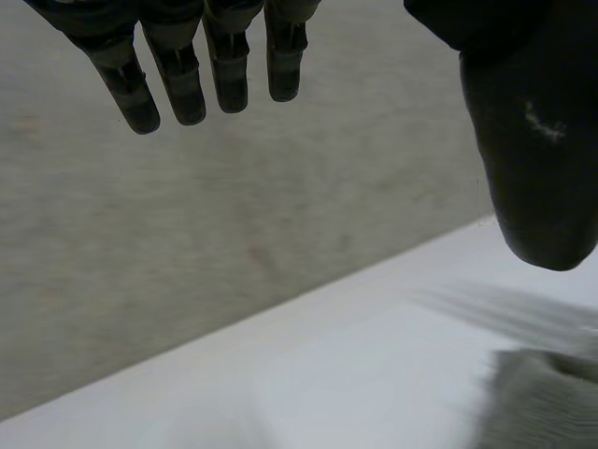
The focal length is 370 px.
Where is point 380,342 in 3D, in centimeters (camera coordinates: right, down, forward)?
(10.5, 15.0, 47.6)

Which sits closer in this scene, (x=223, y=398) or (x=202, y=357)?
(x=223, y=398)

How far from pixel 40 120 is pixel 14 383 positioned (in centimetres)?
39.7

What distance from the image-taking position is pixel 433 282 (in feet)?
2.03

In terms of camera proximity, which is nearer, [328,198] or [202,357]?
[202,357]

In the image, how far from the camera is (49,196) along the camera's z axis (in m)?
0.55

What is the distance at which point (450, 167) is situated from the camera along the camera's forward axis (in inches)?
33.56

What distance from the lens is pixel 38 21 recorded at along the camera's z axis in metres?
0.53

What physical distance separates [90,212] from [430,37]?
76.7cm

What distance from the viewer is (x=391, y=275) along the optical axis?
69.9 cm

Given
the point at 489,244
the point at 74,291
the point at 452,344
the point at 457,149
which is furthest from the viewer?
the point at 457,149

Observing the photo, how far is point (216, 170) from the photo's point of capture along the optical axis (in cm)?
64.4

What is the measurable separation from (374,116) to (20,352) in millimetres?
744

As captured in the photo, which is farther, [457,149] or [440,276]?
[457,149]

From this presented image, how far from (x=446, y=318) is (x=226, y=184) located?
41.5 centimetres

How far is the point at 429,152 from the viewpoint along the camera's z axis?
2.706 ft

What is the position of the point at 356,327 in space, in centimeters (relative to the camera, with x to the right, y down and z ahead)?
(8.2, 14.6, 53.3)

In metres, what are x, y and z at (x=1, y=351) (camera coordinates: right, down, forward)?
(-0.444, 0.184, 0.541)

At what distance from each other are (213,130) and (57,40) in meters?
0.26

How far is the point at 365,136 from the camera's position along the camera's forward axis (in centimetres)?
75.7

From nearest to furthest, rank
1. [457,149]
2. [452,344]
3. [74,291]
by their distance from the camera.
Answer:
[452,344]
[74,291]
[457,149]

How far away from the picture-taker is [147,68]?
23.04 inches

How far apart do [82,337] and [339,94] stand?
62.9 centimetres
